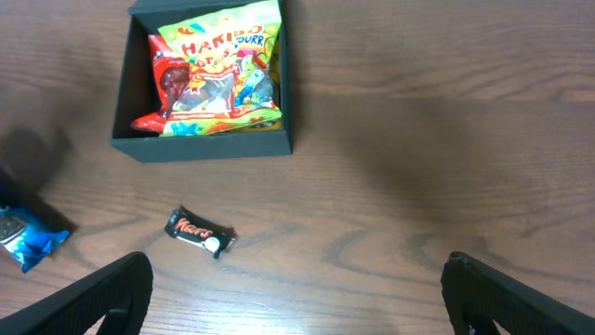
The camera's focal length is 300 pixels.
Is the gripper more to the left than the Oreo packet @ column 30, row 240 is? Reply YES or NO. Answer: NO.
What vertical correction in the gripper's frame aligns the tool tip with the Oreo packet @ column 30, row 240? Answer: Down 15 cm.
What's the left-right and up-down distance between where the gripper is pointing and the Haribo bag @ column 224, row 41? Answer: Left 8 cm, up 6 cm.
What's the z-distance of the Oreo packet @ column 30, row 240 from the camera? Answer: ~35 cm.
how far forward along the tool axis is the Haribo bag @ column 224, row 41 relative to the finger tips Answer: ~31 cm.
